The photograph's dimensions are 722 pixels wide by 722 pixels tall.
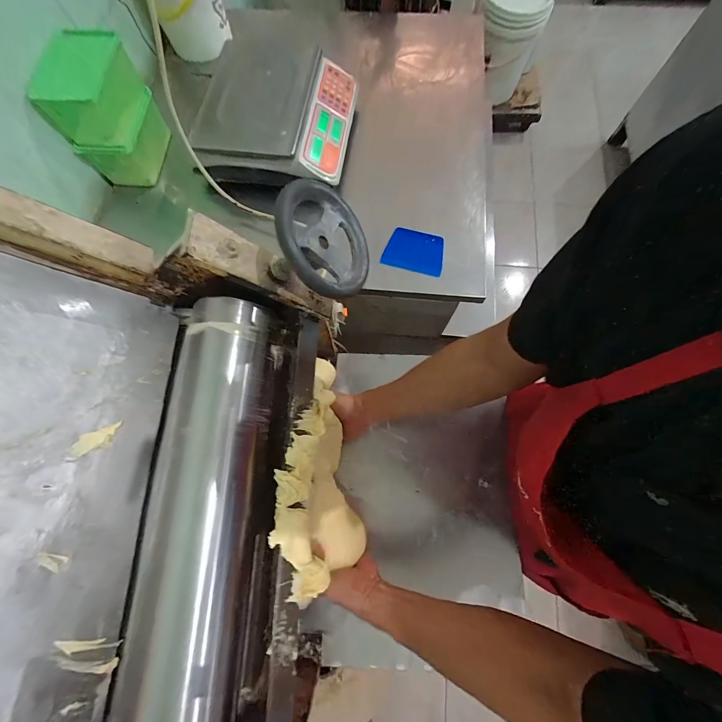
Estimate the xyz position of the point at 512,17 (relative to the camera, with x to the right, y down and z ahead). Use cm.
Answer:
(68.7, -155.7, 147.1)

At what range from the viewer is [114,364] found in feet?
1.34

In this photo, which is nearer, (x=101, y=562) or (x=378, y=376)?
(x=101, y=562)

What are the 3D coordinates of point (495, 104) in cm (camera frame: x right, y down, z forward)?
(74.2, -141.5, 179.2)

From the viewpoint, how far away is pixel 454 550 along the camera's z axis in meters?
0.68

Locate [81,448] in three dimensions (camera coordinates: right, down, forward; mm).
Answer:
(-321, 101, 373)

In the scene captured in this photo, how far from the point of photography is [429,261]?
27.53 inches

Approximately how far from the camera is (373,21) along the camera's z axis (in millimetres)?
1002

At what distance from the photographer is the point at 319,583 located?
1.264ft

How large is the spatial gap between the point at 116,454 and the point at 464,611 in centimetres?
47.6

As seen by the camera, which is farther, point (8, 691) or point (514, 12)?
point (514, 12)

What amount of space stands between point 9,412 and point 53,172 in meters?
0.60

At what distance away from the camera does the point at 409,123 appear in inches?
44.58

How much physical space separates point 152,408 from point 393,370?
452 mm

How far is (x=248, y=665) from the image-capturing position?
390mm

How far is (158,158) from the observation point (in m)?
0.81

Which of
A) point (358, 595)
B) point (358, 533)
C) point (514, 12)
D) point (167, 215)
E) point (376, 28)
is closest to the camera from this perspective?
point (358, 595)

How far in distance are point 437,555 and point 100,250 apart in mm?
758

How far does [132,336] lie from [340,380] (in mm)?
387

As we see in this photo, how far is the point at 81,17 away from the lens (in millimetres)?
673

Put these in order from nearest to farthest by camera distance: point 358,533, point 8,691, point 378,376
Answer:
point 8,691
point 358,533
point 378,376

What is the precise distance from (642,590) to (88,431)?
54.0 cm

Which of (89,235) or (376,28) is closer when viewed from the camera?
(89,235)
